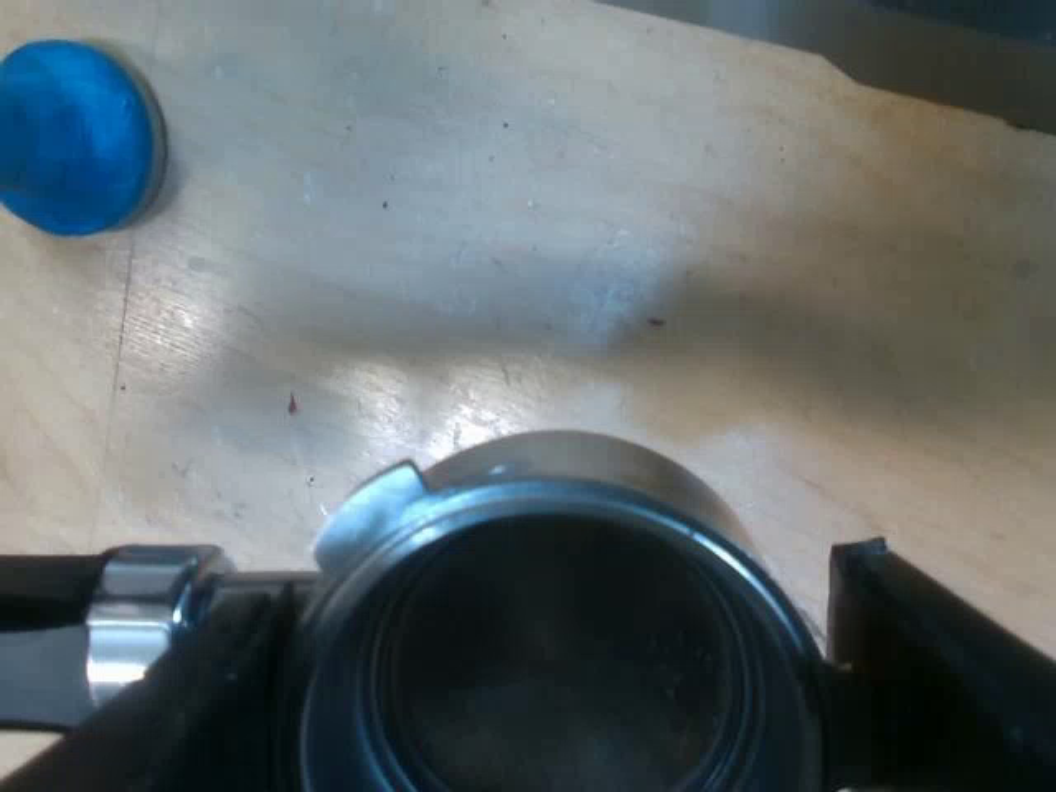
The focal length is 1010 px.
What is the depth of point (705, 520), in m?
0.101
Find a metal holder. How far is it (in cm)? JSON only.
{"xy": [561, 660], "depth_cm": 12.9}
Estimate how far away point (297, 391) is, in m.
0.278
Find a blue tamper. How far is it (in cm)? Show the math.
Position in the image: (75, 136)
Edge pixels: (84, 43), (84, 235)
Apparent span = 235 - 43 = 192 px
Real span ≈ 4.8 cm
Distance = focal length * real span / apparent span = 1010 * 4.8 / 192 = 25.2 cm
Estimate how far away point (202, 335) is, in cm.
28.1
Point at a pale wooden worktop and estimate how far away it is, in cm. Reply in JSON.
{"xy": [495, 215], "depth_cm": 25.5}
